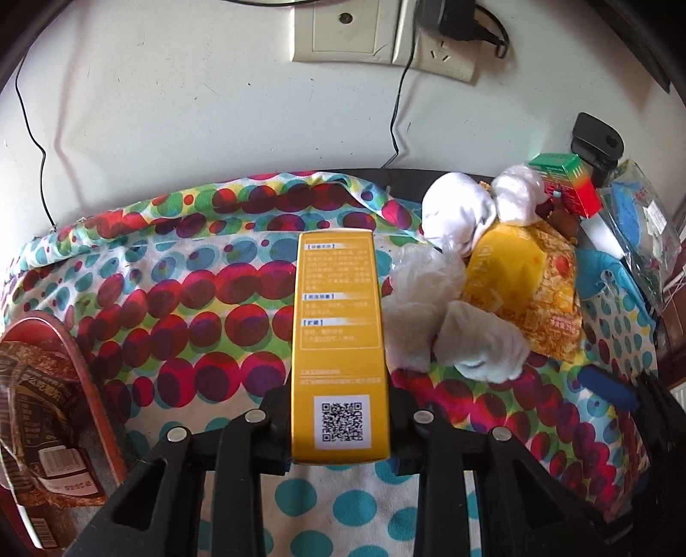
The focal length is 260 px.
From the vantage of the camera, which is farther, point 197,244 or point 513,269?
point 197,244

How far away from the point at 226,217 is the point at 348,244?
15.7cm

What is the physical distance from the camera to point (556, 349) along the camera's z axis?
14.7 centimetres

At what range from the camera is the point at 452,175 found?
17.1 centimetres

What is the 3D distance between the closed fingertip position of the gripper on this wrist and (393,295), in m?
0.051

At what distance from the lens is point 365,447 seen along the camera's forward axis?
70 millimetres

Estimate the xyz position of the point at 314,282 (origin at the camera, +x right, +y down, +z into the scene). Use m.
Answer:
(-0.009, -0.005, 0.095)

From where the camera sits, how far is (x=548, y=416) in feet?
0.455

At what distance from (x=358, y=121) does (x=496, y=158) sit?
19.5 cm

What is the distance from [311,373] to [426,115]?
0.883 ft

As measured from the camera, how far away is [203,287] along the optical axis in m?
0.176

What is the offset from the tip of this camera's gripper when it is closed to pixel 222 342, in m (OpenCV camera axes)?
(-0.075, -0.005, 0.027)

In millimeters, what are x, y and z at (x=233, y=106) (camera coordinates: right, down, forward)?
(-94, -169, 176)

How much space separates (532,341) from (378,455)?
0.159 meters

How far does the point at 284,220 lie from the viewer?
8.30 inches

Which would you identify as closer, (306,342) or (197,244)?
(306,342)

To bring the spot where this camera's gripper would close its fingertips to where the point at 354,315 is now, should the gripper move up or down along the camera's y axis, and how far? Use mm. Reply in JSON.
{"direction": "up", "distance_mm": 28}

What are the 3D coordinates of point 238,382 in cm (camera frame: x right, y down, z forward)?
(-6.1, 5.3, 14.6)

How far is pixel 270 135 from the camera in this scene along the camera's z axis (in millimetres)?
212

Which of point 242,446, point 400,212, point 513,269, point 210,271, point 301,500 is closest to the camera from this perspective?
point 242,446

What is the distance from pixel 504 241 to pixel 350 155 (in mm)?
177

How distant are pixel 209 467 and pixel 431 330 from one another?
122 mm

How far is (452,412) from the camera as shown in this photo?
14.4 cm

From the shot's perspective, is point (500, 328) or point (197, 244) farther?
point (197, 244)

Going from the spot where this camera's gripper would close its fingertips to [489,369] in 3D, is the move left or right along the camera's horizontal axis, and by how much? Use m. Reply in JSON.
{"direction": "right", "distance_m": 0.080}

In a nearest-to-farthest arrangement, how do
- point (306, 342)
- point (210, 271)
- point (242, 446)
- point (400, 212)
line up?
point (242, 446) < point (306, 342) < point (210, 271) < point (400, 212)

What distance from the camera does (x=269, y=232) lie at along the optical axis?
203 mm
